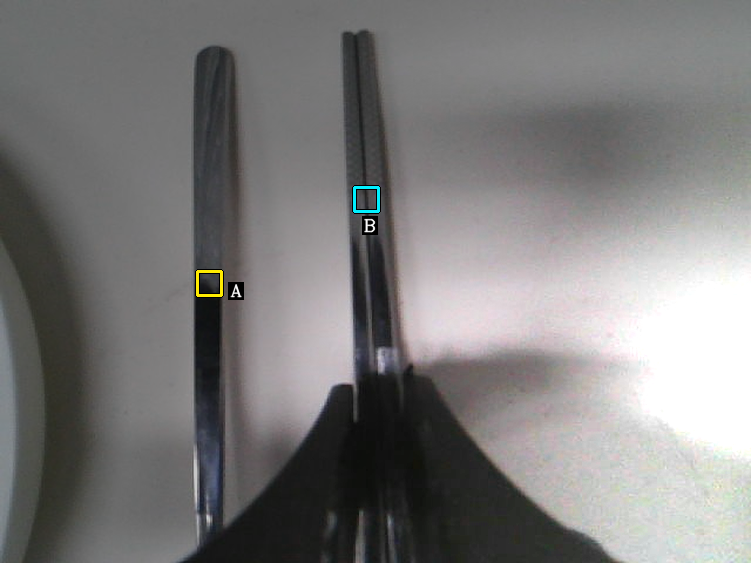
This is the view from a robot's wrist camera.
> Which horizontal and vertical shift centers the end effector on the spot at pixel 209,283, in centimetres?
left: 4.2 centimetres / up: 1.9 centimetres
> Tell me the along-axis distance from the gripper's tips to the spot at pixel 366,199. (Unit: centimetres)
3.4 centimetres
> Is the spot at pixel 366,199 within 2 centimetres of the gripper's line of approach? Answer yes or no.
no
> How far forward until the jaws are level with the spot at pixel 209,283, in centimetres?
2.9 centimetres
